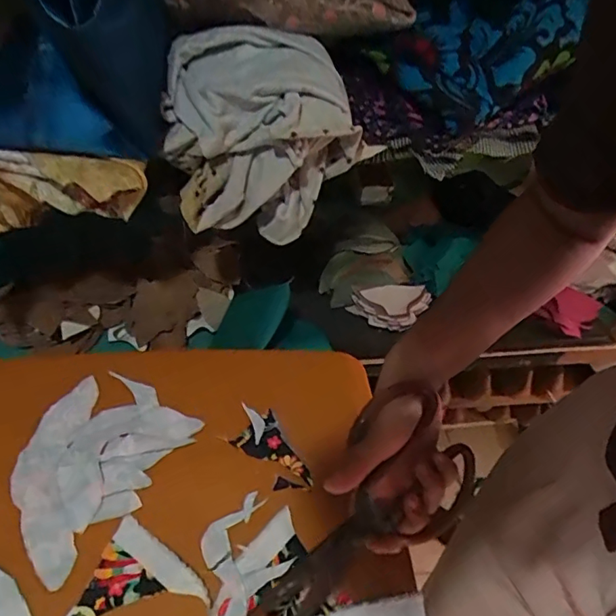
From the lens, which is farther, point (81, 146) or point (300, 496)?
point (81, 146)

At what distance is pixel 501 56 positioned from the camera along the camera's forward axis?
0.505 meters

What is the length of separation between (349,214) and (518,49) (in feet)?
1.044

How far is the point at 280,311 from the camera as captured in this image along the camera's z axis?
2.100 ft

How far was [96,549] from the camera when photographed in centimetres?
41.3

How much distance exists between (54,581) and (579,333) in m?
0.661

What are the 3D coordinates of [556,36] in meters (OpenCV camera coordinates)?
(0.238, -0.260, 0.499)

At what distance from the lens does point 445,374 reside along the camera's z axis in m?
0.400

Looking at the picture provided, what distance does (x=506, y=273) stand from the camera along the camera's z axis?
408 millimetres

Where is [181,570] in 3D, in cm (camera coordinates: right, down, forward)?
(-9.5, 19.7, 39.0)

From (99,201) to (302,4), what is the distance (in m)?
0.276

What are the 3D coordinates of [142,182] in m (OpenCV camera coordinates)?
(-0.159, -0.121, 0.501)

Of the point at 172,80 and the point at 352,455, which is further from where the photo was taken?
the point at 172,80

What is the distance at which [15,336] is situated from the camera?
0.672 meters

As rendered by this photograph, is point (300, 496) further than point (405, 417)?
Yes

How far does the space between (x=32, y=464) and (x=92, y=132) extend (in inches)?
12.34

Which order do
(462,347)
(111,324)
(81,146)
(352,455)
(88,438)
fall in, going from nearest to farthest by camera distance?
(352,455) → (462,347) → (88,438) → (81,146) → (111,324)

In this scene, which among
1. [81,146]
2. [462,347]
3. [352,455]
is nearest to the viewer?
[352,455]

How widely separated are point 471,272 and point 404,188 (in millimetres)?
537

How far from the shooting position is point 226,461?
46.1cm

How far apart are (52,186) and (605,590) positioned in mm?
578

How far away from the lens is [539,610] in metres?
0.531

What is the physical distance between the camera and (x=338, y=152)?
1.762 ft
